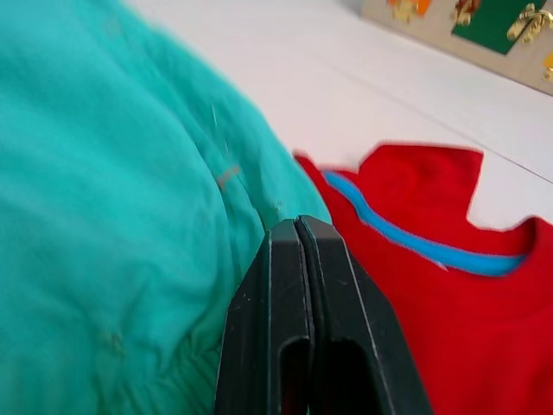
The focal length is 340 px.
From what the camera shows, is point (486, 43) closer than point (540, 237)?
No

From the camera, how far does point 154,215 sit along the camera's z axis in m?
0.103

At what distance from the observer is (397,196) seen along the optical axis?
16.6 centimetres

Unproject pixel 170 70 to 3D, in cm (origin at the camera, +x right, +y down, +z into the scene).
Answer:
(-5.0, -6.3, 15.8)

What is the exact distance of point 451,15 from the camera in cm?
42.9

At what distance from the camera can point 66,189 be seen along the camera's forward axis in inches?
3.84

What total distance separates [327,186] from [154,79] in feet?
0.302

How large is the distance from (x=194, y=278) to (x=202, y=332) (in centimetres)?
1.5

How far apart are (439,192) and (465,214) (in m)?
0.018

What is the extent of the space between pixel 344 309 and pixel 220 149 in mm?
92

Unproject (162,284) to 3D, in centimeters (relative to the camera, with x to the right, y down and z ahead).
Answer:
(-3.0, 2.1, 8.6)

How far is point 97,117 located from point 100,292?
0.067 m

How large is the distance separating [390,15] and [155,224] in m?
0.481

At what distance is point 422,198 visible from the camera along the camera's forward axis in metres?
0.171

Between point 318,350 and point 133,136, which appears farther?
point 133,136

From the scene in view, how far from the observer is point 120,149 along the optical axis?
0.115 meters

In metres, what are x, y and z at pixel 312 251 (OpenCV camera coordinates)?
(0.007, 0.010, 0.072)

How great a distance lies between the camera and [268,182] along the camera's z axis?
0.406ft

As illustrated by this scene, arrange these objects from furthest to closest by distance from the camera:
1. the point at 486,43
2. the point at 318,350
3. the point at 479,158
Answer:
the point at 486,43 → the point at 479,158 → the point at 318,350

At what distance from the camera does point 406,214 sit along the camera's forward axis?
0.517 ft

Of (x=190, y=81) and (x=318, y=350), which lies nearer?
(x=318, y=350)

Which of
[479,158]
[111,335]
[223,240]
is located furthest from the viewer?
[479,158]

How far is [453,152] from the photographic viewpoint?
0.194 meters
